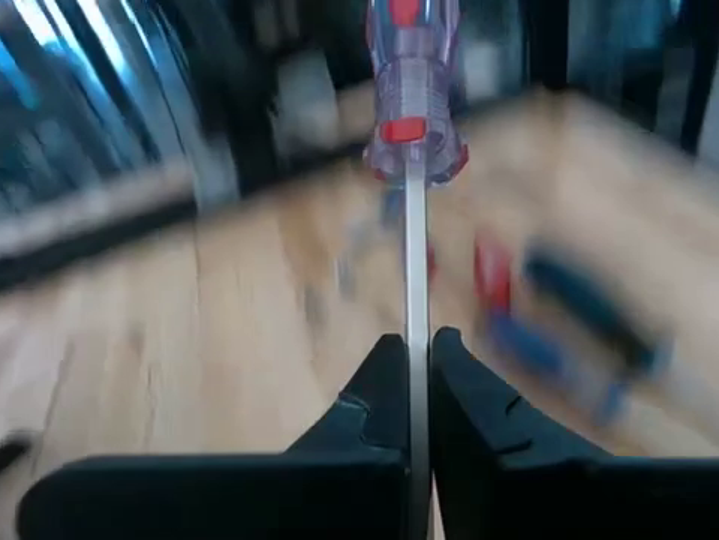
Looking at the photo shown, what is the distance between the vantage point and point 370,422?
0.216ft

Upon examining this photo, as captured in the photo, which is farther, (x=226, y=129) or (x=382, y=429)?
(x=226, y=129)

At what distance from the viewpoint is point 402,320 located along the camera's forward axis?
38.3 centimetres

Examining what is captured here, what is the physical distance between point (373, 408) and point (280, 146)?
55.6 cm

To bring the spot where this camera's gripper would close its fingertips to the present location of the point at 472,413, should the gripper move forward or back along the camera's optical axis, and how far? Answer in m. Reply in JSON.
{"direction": "back", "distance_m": 0.040}

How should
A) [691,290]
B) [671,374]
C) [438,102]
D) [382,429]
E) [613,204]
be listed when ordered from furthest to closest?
[613,204]
[691,290]
[671,374]
[438,102]
[382,429]

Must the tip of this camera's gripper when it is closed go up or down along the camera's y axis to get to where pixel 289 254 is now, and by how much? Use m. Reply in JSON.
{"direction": "up", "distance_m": 0.036}

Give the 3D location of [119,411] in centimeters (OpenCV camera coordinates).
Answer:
(-18.7, 11.0, 38.2)

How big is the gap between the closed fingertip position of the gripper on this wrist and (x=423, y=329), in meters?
0.02

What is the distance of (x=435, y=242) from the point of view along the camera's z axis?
0.45 m

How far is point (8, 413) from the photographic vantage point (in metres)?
0.41

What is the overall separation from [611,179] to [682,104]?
0.923 feet

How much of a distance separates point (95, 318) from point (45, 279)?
128mm

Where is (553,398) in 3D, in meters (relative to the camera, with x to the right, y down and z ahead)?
(0.122, 0.080, 0.298)

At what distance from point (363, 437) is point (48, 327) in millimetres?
531

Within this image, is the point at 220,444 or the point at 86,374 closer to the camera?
the point at 220,444

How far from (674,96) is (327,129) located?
0.46m

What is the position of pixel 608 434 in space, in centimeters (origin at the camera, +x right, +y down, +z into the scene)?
(14.5, 9.6, 27.4)

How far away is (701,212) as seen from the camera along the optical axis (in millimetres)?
391

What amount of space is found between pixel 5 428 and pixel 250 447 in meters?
0.23

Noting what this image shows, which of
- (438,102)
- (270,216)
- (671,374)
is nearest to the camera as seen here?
(438,102)

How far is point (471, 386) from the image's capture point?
0.08 metres

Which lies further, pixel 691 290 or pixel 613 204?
pixel 613 204

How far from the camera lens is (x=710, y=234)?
0.37 metres

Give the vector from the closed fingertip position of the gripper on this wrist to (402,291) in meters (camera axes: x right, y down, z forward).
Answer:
(0.022, -0.002, 0.298)

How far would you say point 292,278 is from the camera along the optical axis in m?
0.46

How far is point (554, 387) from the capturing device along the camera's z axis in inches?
11.49
